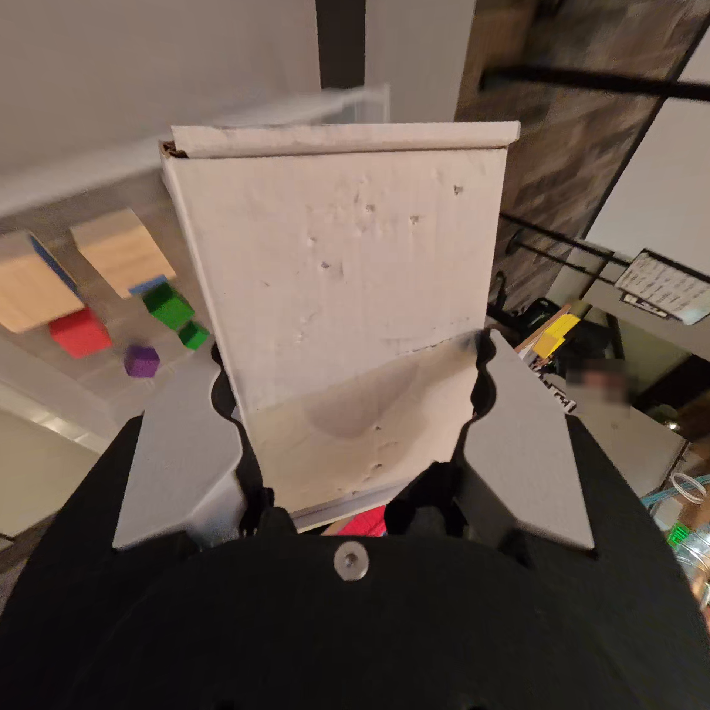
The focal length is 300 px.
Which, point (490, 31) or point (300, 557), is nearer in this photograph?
point (300, 557)

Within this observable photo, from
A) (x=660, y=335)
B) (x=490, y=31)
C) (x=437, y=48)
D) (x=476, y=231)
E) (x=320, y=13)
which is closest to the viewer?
(x=476, y=231)

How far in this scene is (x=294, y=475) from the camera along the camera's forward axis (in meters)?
0.128

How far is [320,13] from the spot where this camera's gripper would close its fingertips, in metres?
0.248

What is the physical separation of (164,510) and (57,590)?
17 millimetres

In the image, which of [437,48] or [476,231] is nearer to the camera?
[476,231]

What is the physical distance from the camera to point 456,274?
0.365 feet

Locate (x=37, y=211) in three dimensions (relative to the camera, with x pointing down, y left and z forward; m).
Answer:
(-0.090, 0.199, 0.187)

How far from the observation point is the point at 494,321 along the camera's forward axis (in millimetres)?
2421

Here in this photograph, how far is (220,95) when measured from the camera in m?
0.211

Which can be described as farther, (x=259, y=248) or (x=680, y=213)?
(x=680, y=213)

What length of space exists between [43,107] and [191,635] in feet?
0.864

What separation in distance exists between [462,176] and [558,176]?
10.366ft

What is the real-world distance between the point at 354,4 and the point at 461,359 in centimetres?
29.4

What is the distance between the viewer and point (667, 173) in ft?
9.738

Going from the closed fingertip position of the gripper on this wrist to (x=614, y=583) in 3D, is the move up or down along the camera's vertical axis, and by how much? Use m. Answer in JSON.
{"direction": "down", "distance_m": 0.054}

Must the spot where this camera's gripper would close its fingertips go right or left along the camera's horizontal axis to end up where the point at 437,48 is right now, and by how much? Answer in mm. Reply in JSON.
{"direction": "right", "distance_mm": 81}

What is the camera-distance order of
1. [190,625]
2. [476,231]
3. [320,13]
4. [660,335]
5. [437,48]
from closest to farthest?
[190,625]
[476,231]
[320,13]
[437,48]
[660,335]

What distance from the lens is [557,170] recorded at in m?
2.342

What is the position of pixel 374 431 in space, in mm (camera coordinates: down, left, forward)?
(34, -8, 130)

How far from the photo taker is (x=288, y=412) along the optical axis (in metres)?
0.114

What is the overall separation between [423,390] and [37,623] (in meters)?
0.117

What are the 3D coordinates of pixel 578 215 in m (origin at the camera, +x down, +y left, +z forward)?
(-1.559, -2.485, 3.317)

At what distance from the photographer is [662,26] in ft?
6.823

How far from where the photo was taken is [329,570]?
48mm

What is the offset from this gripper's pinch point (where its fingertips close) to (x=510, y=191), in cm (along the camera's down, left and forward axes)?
(-112.0, -107.8, 191.8)

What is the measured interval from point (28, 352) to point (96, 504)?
255mm
